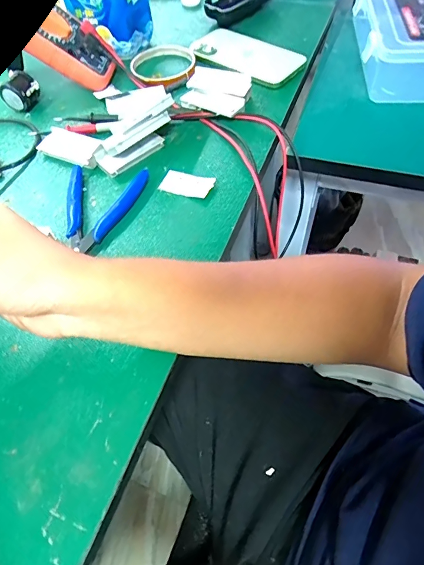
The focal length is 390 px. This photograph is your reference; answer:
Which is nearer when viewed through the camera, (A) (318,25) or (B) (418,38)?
(B) (418,38)

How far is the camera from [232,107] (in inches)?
17.23

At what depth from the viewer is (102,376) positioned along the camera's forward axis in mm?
287

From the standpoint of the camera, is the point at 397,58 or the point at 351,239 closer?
the point at 397,58

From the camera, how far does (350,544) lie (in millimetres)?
320

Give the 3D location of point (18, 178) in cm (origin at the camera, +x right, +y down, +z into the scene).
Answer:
(-20.5, -11.0, 41.5)

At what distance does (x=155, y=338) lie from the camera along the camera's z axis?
0.258m

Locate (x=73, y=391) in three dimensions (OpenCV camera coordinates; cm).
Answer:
(-9.9, 7.8, 28.1)

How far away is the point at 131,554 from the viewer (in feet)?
2.835

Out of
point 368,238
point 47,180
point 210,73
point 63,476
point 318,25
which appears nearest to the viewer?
point 63,476

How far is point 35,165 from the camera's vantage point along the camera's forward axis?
0.423 m

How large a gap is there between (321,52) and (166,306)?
46.8 cm

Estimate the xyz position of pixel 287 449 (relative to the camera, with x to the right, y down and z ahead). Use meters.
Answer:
(0.081, 0.180, 0.422)

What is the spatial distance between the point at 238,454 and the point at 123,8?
0.546 m

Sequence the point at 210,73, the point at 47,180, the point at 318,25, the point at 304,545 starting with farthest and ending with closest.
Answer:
the point at 318,25 > the point at 210,73 > the point at 47,180 > the point at 304,545

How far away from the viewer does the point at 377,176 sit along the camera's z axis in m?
0.409

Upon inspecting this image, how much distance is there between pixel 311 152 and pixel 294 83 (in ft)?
0.290

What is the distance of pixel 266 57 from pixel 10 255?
1.402ft

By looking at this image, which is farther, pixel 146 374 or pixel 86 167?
pixel 86 167

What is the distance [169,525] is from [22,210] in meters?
0.806

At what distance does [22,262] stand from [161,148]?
24.3 centimetres

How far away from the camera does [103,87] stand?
19.42 inches

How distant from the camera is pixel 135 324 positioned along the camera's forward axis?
24.8 centimetres
